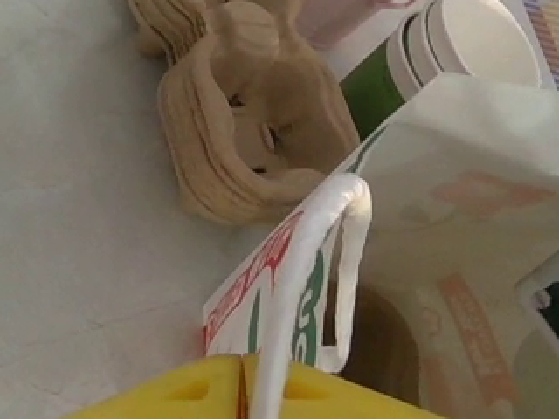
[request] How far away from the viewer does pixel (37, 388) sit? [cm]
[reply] 33.3 cm
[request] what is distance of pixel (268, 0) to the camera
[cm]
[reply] 42.9 cm
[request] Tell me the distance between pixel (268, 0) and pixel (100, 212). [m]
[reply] 0.170 m
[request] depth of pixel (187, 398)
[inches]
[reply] 3.2 in
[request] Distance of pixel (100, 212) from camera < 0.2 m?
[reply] no
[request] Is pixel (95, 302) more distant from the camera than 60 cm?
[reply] no
